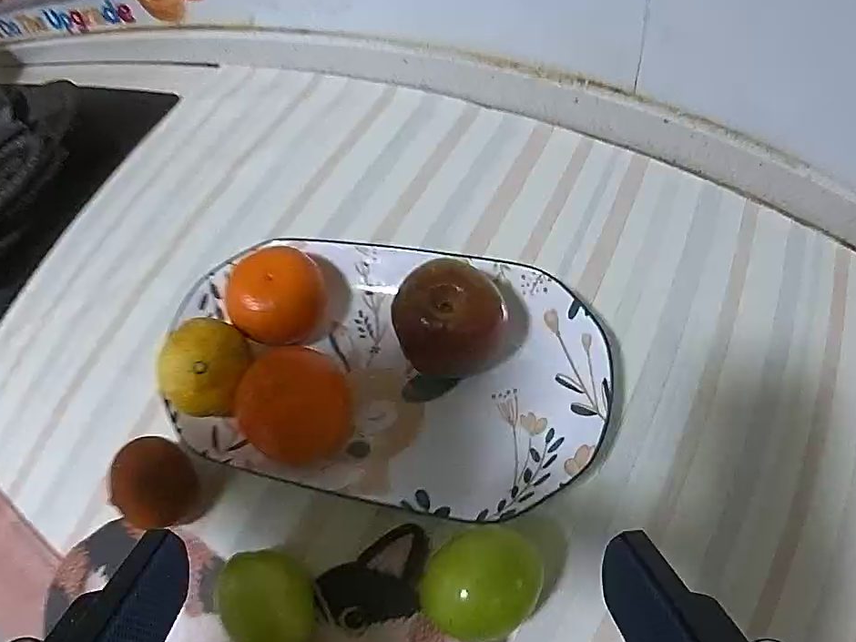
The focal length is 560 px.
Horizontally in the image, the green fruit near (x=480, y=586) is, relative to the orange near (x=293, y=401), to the right.
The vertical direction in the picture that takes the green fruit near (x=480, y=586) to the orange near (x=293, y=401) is up.
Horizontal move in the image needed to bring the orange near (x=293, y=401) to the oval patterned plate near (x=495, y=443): right.
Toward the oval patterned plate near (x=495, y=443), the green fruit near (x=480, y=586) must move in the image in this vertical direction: up.
